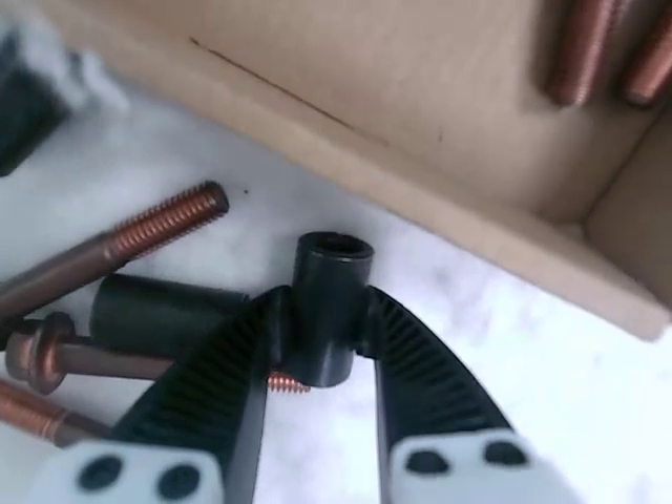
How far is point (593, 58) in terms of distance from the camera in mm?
96

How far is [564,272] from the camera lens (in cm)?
7.0

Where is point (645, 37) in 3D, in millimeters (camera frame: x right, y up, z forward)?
(62, 44, 97)

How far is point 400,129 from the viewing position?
10.7 cm

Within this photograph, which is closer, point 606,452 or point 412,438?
point 412,438

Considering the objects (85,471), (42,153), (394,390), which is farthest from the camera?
(42,153)

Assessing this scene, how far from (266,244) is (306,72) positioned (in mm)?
41

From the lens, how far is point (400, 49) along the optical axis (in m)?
0.103

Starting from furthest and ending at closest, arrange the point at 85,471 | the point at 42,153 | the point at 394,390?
the point at 42,153
the point at 394,390
the point at 85,471

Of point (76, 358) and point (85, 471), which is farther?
point (76, 358)

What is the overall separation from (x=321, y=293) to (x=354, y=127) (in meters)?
0.038

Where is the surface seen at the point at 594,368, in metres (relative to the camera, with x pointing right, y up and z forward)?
(0.065, -0.030, 0.124)

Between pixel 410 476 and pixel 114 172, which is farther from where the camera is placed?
pixel 114 172

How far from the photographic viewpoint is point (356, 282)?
0.361ft

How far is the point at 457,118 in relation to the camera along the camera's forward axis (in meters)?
0.106

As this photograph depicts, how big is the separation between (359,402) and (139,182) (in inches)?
3.16

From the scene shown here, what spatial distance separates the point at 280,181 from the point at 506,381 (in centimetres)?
7.9

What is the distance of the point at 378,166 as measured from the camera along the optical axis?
6.9 centimetres

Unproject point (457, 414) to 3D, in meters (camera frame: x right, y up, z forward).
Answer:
(0.020, -0.029, 0.086)

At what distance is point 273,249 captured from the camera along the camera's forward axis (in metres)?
0.118

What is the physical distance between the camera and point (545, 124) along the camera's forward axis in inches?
4.14

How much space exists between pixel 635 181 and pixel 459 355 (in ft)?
0.189
